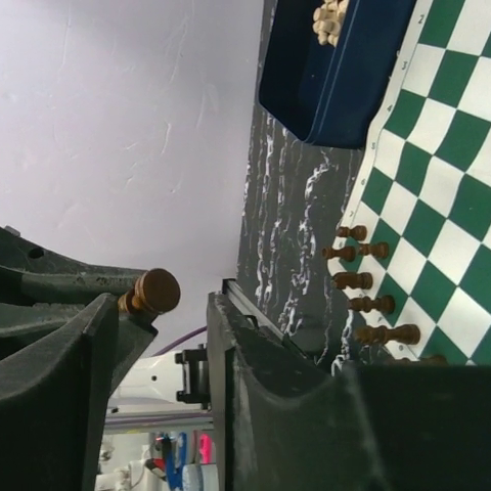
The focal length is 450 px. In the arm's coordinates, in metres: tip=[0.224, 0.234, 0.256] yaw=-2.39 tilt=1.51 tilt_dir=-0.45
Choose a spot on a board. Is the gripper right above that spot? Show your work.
Board: at (485, 189)
Where the gripper would land: (160, 302)
Gap right in the picture ≈ -0.084 m, ignoring height (the point only appears right of the landing spot because of the viewpoint)
Gap up in the picture ≈ 0.102 m
Picture right, in the arm's axes = (cos(yaw), sin(yaw)) = (cos(-2.39), sin(-2.39)) = (-0.731, -0.683)
Picture up, in the arm's axes = (-sin(yaw), cos(yaw)) = (0.683, -0.731)
Move = gap right * picture right + gap up * picture up = -0.084 * (-0.731, -0.683) + 0.102 * (0.683, -0.731) = (0.131, -0.017) m
New position = tip + move = (0.224, 0.234) + (0.131, -0.017) = (0.355, 0.217) m
Length of the move = sqrt(0.131^2 + (-0.017)^2) = 0.132 m
Lined up (within 0.02 m)? 0.132 >= 0.02, so no
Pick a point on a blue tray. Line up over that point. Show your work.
Blue tray: at (331, 120)
Where the gripper would land: (160, 302)
Gap right in the picture ≈ -0.184 m, ignoring height (the point only appears right of the landing spot because of the viewpoint)
Gap up in the picture ≈ 0.222 m
Picture right, in the arm's axes = (cos(yaw), sin(yaw)) = (cos(-2.39), sin(-2.39)) = (-0.731, -0.683)
Picture up, in the arm's axes = (-sin(yaw), cos(yaw)) = (0.683, -0.731)
Move = gap right * picture right + gap up * picture up = -0.184 * (-0.731, -0.683) + 0.222 * (0.683, -0.731) = (0.286, -0.037) m
New position = tip + move = (0.224, 0.234) + (0.286, -0.037) = (0.510, 0.197) m
Length of the move = sqrt(0.286^2 + (-0.037)^2) = 0.288 m
Lined up to begin with (within 0.02 m)? 0.288 >= 0.02, so no
